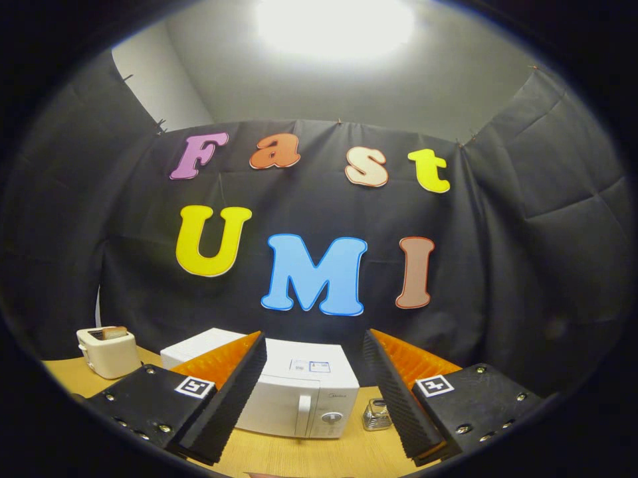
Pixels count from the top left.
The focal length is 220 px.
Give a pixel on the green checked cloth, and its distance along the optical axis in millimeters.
Green checked cloth not visible
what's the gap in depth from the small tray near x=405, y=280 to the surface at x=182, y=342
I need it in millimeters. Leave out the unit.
No small tray visible
How far is the surface at x=265, y=206 from where the picture was taken (millimeters)? Leave out the unit.
774
I'd like to know which is nearer the camera: the surface at x=313, y=242 or the white microwave near x=292, y=392.
white microwave near x=292, y=392
